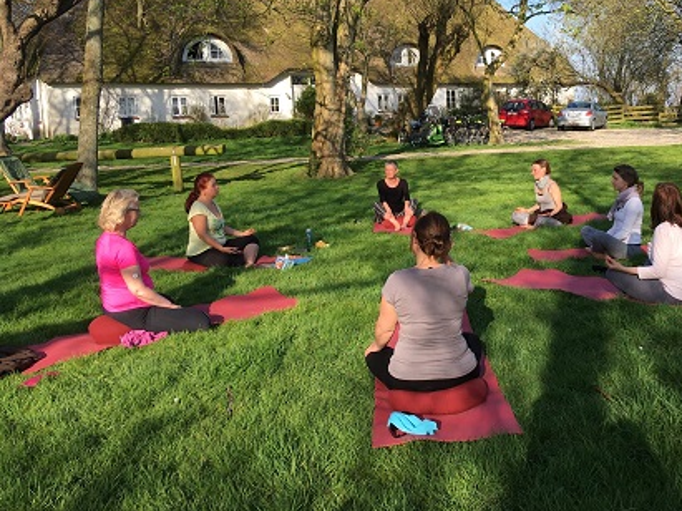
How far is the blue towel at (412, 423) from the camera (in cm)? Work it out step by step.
Opposite edges: (387, 419), (438, 430)
Actual span ≈ 28.9 cm
Span in pixels = sqrt((438 - 387)^2 + (430 - 419)^2) = 52 px
Focal length ≈ 620 px
Depth = focal length * actual span / span in pixels = 620 * 28.9 / 52 = 344.6 cm
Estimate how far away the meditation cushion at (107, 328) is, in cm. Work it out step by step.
Opposite edges: (89, 323), (120, 341)
Actual span ≈ 29.2 cm
Span in pixels = sqrt((120 - 89)^2 + (341 - 323)^2) = 36 px
Depth = focal length * actual span / span in pixels = 620 * 29.2 / 36 = 502.9 cm
